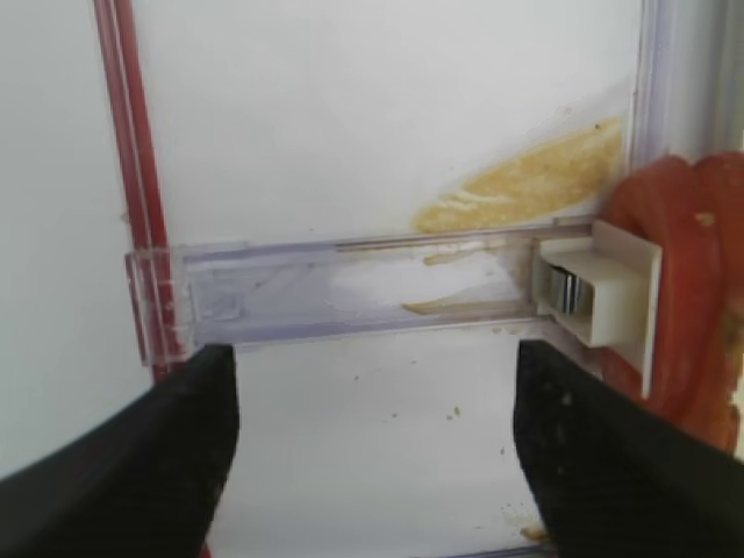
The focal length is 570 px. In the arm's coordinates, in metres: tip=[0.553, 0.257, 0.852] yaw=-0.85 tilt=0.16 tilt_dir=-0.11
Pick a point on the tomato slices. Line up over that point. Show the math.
Tomato slices: at (686, 279)
Spot straight below the gripper: (347, 274)
Error right in the picture ≈ 0.085 m
Error up in the picture ≈ 0.012 m
Picture right, in the arm's axes = (cos(yaw), sin(yaw)) = (cos(-0.85), sin(-0.85)) = (0.660, -0.751)
Picture up, in the arm's axes = (-sin(yaw), cos(yaw)) = (0.751, 0.660)
Move = error right · picture right + error up · picture up = 0.085 · (0.660, -0.751) + 0.012 · (0.751, 0.660) = (0.065, -0.056) m
New position = tip + move = (0.553, 0.257) + (0.065, -0.056) = (0.618, 0.201) m
Length of the move = √(0.065² + (-0.056)²) = 0.086 m
Lined up before moving (within 0.02 m)? 0.086 ≥ 0.02, so no
